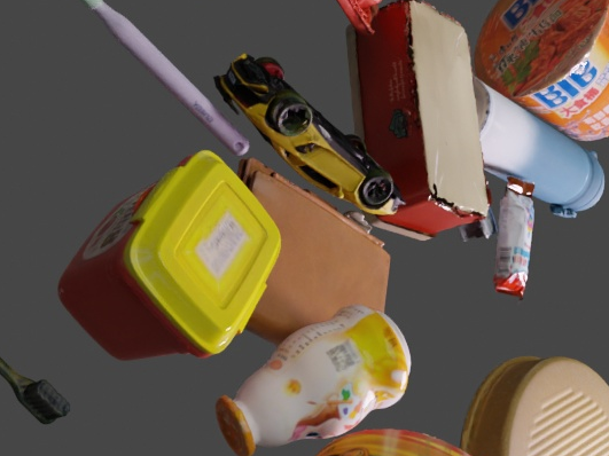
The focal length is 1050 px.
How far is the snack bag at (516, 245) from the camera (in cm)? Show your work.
Edge pixels: (518, 180), (509, 295)
Physical span across the line of sight ≈ 9.7 cm
Span in pixels = √((518 - 509)² + (295 - 180)²) = 115 px
Depth = focal length × physical span / span in pixels = 1050 × 9.7 / 115 = 88.6 cm
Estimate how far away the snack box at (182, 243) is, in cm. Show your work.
Edge pixels: (100, 346), (254, 194)
Physical span across the line of sight ≈ 10.9 cm
Span in pixels = √((254 - 100)² + (346 - 194)²) = 216 px
Depth = focal length × physical span / span in pixels = 1050 × 10.9 / 216 = 53.0 cm
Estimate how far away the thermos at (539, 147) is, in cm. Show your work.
Edge pixels: (477, 111), (604, 189)
Physical span across the line of sight ≈ 13.2 cm
Span in pixels = √((604 - 477)² + (189 - 111)²) = 149 px
Depth = focal length × physical span / span in pixels = 1050 × 13.2 / 149 = 93.0 cm
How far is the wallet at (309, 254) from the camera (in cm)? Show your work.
Edge pixels: (276, 172), (276, 344)
Physical span across the line of sight ≈ 10.8 cm
Span in pixels = 344 - 172 = 172 px
Depth = focal length × physical span / span in pixels = 1050 × 10.8 / 172 = 65.9 cm
